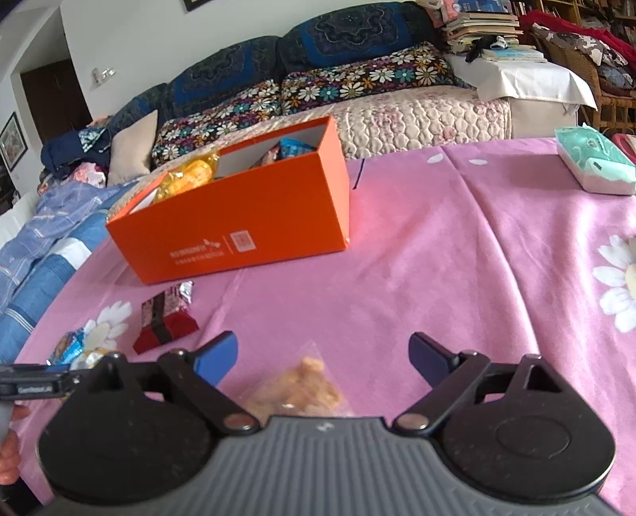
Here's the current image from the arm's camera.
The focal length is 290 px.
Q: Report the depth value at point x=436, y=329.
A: About 19.3 centimeters
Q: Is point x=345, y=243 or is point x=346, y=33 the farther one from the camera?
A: Point x=346, y=33
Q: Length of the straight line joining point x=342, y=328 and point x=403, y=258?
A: About 8.8 centimeters
